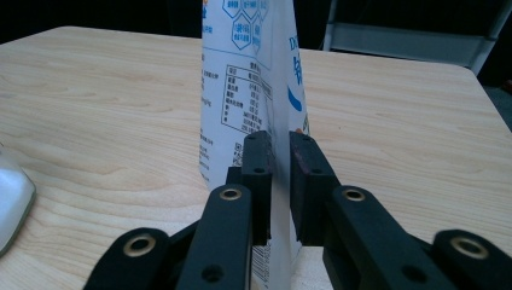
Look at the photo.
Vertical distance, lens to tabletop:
0.156 meters
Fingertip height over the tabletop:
0.079 meters
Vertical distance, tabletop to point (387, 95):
0.000 meters
